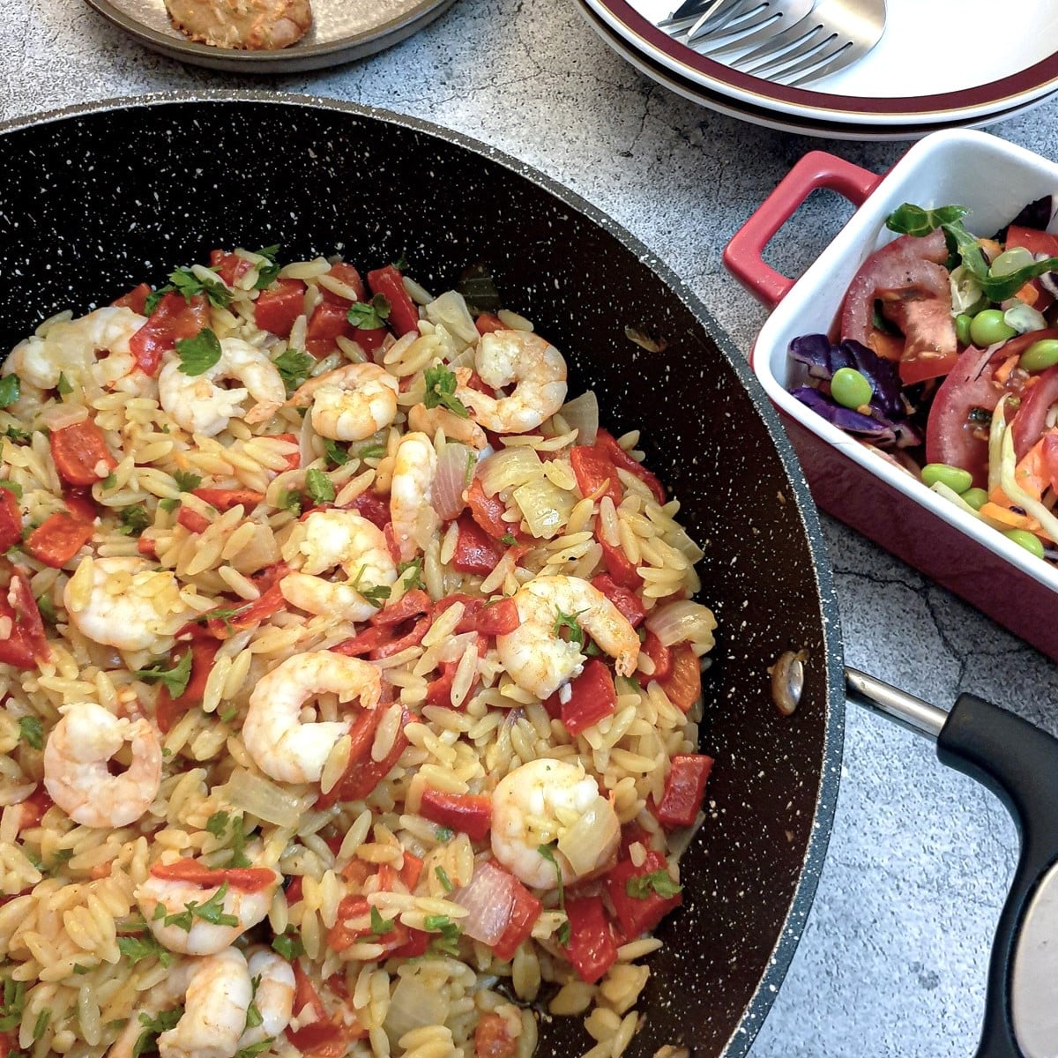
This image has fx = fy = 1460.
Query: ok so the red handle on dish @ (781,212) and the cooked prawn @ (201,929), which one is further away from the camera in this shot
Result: the red handle on dish
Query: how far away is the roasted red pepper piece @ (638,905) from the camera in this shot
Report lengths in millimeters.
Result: 443 mm
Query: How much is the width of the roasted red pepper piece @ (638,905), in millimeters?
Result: 22 mm
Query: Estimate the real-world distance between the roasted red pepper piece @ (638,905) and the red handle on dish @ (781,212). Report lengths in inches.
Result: 9.1 in
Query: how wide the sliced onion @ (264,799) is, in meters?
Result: 0.012 m
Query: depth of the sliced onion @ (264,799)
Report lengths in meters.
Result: 0.435 m
